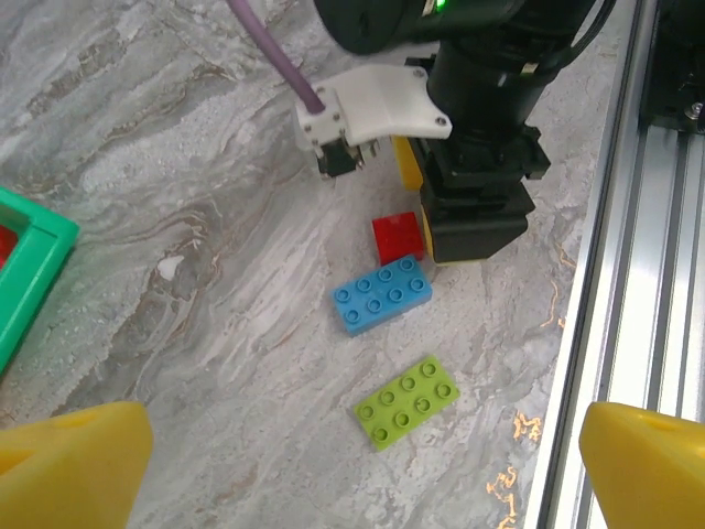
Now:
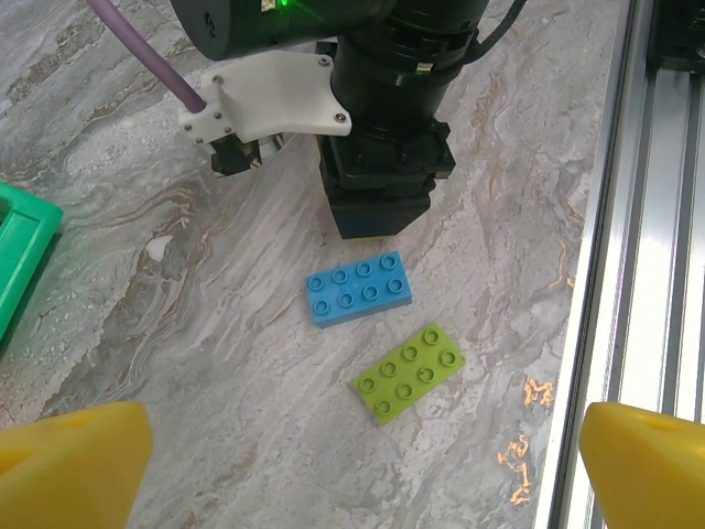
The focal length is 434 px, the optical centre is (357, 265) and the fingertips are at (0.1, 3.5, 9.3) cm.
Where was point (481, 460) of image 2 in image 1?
[471, 489]
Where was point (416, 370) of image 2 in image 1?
[414, 400]
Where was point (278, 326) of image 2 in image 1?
[282, 350]
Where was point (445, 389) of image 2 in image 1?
[440, 419]
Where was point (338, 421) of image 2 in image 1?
[337, 445]
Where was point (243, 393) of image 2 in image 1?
[246, 414]
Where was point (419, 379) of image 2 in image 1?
[415, 409]
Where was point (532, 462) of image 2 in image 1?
[519, 493]
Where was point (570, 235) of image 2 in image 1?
[562, 278]
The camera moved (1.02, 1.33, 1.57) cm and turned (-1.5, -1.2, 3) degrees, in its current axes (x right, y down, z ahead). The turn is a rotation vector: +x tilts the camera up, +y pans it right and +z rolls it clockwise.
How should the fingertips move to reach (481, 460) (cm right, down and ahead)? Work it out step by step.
Match in image 1: (471, 489)
Lens distortion: small
Corrected for the turn = (471, 489) rotated by (1.5, 1.2, -3) degrees = (490, 470)
Shift in y = 470 - 460 = 10 px
Pixels from centre = 470 - 265 = 205 px
Depth = (focal length * move down - pixels from centre * move ahead) / shift = (434 * 1.33 - 205 * 1.57) / 10 = (577.22 - 321.85) / 10 = 255.37 / 10 = 25.5 cm
Right of the camera: about 7.4 cm
Down from the camera: about 11.6 cm
From the fingertips = (right, down, depth) - fingertips = (7.4, 11.6, 25.5) - (0.1, 3.5, 9.3) = (7.3, 8.1, 16.2) cm
Would closing now pinch that exact spot? no
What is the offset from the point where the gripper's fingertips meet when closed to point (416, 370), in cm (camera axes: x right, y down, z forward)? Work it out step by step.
Match in image 1: (414, 400)
Lens distortion: small
Corrected for the turn = (414, 400) rotated by (1.5, 1.2, -3) degrees = (429, 385)
Shift in y = 385 - 370 = 15 px
Pixels from centre = 385 - 265 = 120 px
Depth = (focal length * move down - pixels from centre * move ahead) / shift = (434 * 1.33 - 120 * 1.57) / 15 = (577.22 - 188.4) / 15 = 388.82 / 15 = 25.9 cm
Right of the camera = (x - centre x) * depth / focal length = (416 - 357) * 25.9 / 434 = 3.5 cm
Down from the camera = (y - centre y) * depth / focal length = (370 - 265) * 25.9 / 434 = 6.3 cm
From the fingertips = (right, down, depth) - fingertips = (3.5, 6.3, 25.9) - (0.1, 3.5, 9.3) = (3.4, 2.8, 16.6) cm
Would closing now pinch that exact spot? no
